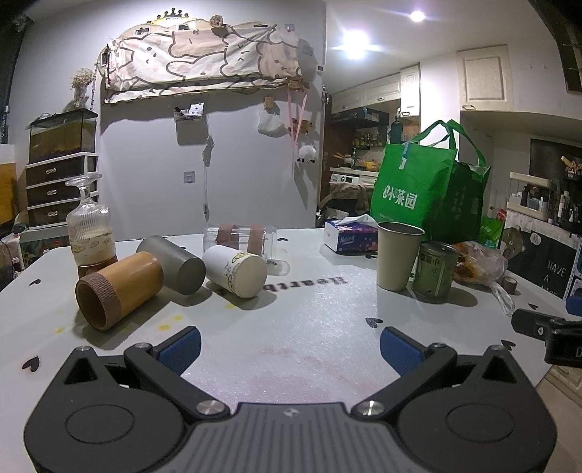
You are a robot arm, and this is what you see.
Q1. camera to the bamboo cup at (x=116, y=289) distance pls
In centimeters, please. Roughly is fine. Digits only.
A1. 28

Q2. camera to the green shopping bag at (x=422, y=189) distance pls
In centimeters, please. Roughly is fine. Digits only.
A2. 54

Q3. camera to the tissue box at (x=349, y=238) distance pls
In centimeters, please. Roughly is fine. Digits only.
A3. 59

Q4. camera to the green tin at (x=434, y=271) distance pls
In centimeters, please. Roughly is fine. Digits only.
A4. 40

Q5. camera to the spot at pixel (x=241, y=77) distance pls
In centimeters, please. Roughly is fine. Digits only.
A5. 104

Q6. camera to the grey metal cup at (x=172, y=263) distance pls
In centimeters, please. Roughly is fine. Digits only.
A6. 37

Q7. How far off is the beige cup at (x=396, y=256) from whoever took this picture (centimeters)? Roughly is fine. Digits only.
A7. 41

Q8. Does the white paper cup at (x=236, y=271) appear closer to the camera than the spot at pixel (x=225, y=245) in this picture? Return a boolean.
A8. True

